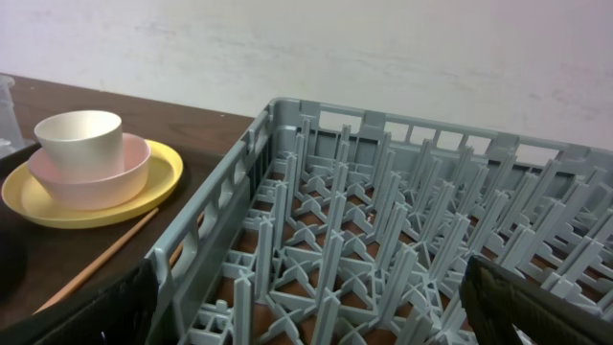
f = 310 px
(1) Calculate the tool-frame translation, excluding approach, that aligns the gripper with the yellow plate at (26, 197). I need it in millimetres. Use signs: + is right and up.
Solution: (-308, -97)
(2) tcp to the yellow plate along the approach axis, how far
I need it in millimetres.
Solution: 223
